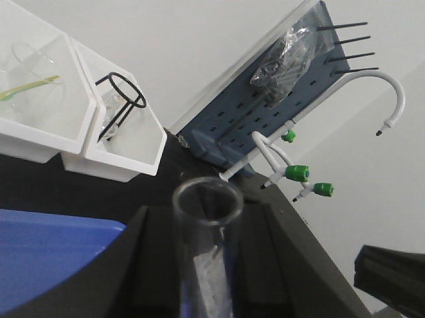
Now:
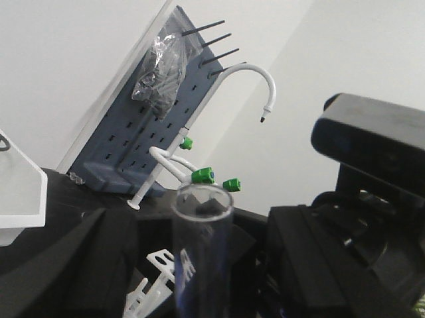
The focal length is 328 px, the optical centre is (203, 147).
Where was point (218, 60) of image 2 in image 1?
[347, 60]
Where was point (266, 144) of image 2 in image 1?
[374, 159]
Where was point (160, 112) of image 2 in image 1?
[272, 101]
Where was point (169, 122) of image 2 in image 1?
[276, 111]
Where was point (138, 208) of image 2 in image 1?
[227, 182]
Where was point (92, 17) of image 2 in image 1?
[236, 1]
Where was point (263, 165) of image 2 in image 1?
[363, 179]
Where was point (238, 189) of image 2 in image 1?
[329, 194]
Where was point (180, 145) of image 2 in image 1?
[283, 136]
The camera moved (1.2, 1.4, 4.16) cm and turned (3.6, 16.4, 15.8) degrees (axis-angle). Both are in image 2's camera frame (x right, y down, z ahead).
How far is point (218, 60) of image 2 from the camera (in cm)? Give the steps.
Same point in image 1: (347, 60)
Lens distortion: small
With the camera's turn undone = (347, 60) rotated by (-3.6, -16.4, -15.8) degrees = (221, 66)
Parallax in y = 66 - 60 = 6 px, too small to triangulate
Estimated depth ~ 119.8 cm
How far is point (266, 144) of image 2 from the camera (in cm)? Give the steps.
Same point in image 1: (374, 159)
Lens distortion: small
With the camera's turn undone = (374, 159) rotated by (-3.6, -16.4, -15.8) degrees = (268, 147)
Parallax in y = 147 - 144 = 3 px, too small to triangulate
Estimated depth ~ 156.1 cm
